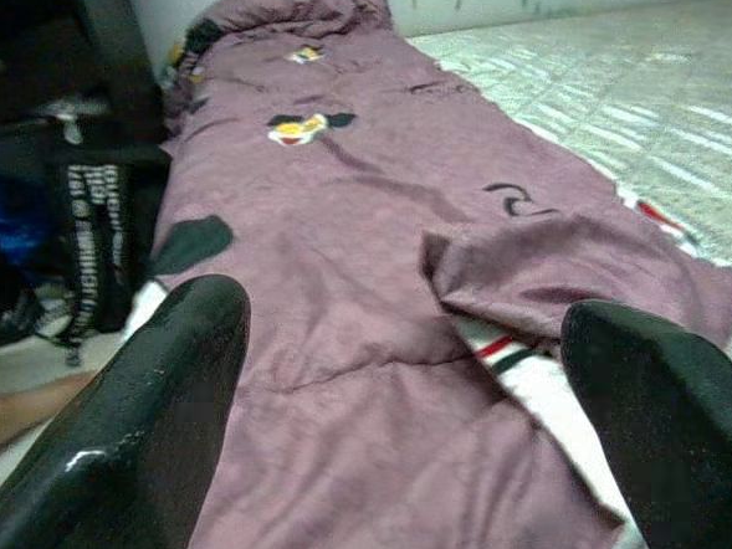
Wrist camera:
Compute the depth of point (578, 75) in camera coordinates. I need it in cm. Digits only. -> 87.6
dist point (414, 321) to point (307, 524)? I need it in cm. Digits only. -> 14.4
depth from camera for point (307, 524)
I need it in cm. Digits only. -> 19.5
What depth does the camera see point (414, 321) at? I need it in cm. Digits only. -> 30.9
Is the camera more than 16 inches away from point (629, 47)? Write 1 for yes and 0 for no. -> 1
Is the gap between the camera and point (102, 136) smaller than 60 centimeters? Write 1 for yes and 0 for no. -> 0
